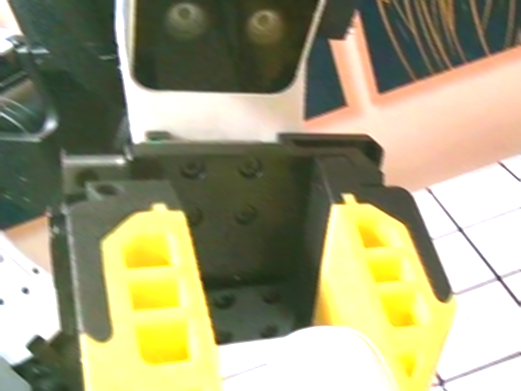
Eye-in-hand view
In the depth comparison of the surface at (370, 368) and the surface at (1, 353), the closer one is the surface at (370, 368).
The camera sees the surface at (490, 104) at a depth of 30.8 inches.
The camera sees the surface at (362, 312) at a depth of 5.3 inches.
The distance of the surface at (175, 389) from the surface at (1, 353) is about 15.5 inches.
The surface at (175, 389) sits 4.4 inches from the camera.
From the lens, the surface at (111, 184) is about 5.9 inches away.
